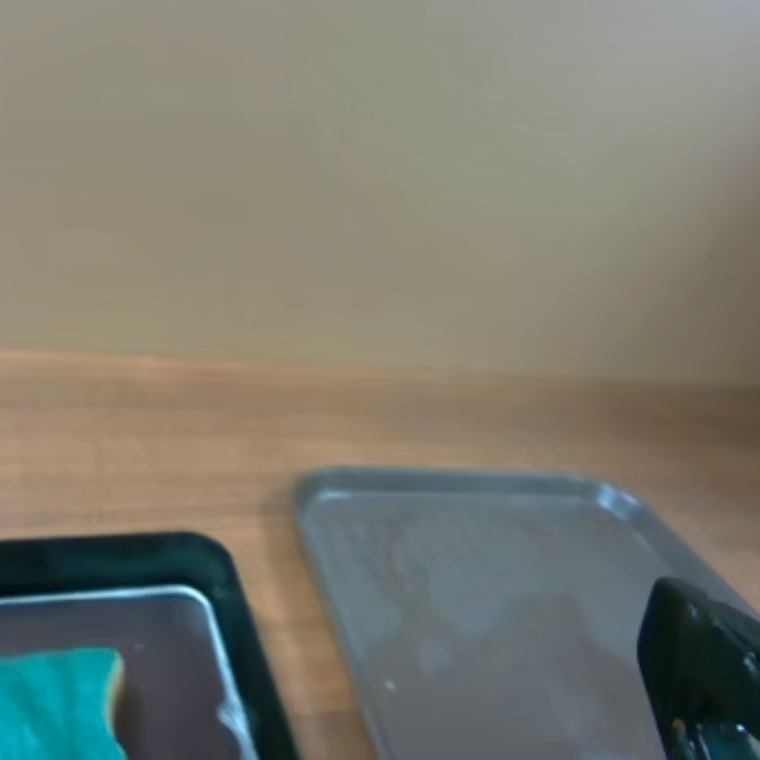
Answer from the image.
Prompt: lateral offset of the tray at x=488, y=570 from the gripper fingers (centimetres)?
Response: 13.5 centimetres to the right.

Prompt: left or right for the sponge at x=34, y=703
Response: Left.

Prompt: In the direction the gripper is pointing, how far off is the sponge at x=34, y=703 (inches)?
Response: 5.1 inches.

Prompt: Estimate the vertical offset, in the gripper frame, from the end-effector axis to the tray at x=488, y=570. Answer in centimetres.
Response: 26.1 centimetres down.

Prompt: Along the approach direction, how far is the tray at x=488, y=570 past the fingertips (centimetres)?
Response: 29.8 centimetres.

